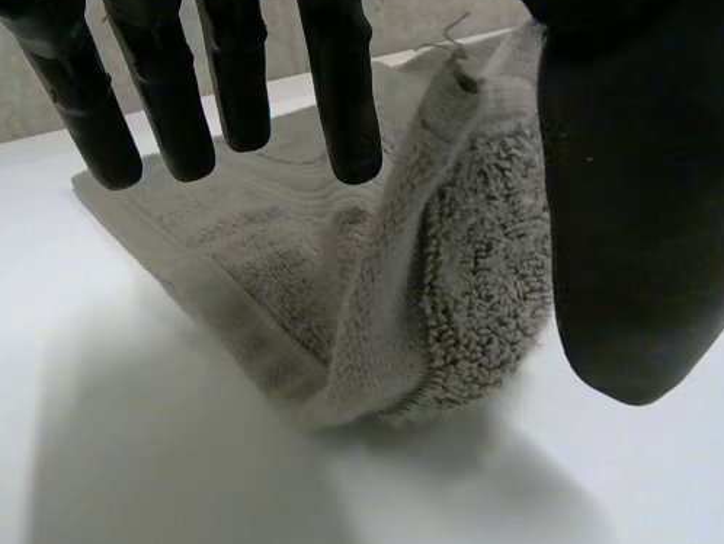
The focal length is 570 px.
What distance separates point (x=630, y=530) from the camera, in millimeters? 124
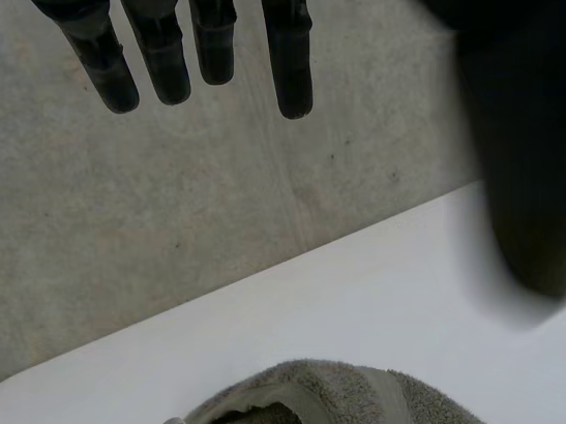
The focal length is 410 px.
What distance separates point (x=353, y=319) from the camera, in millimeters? 513
